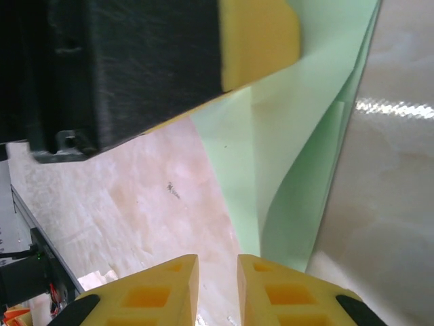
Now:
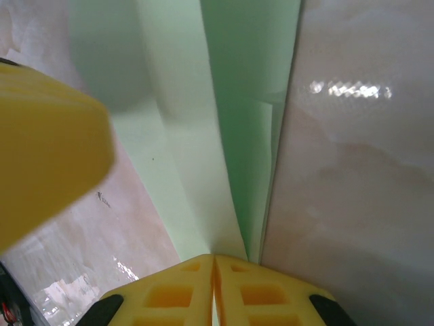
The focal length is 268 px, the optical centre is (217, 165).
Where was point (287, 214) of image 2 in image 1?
[349, 207]
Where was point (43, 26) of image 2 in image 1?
hidden
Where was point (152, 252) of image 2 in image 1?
[214, 239]
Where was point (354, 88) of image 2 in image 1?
[416, 111]
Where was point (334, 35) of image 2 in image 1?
[402, 71]
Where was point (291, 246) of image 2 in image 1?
[350, 235]
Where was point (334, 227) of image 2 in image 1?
[391, 219]
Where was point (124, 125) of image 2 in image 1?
[202, 130]
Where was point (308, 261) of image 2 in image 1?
[365, 247]
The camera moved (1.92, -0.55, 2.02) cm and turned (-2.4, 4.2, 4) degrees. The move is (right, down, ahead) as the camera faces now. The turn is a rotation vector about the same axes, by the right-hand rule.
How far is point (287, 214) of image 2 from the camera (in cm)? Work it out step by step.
Same point in image 1: (349, 207)
Lens distortion: small
Without the rotation = (349, 207) rotated by (2.4, -4.2, -4) degrees = (327, 186)
Parallax in x = 327 - 287 = 40 px
Pixels from centre = 327 - 217 = 110 px
Depth = (focal length * move right - pixels from centre * move ahead) / parallax = (268 * 1.92 - 110 * 2.02) / 40 = (514.56 - 222.2) / 40 = 292.36 / 40 = 7.3 cm
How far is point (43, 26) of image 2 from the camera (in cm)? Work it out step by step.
Same point in image 1: hidden, so can't triangulate
Depth ≈ 12.9 cm
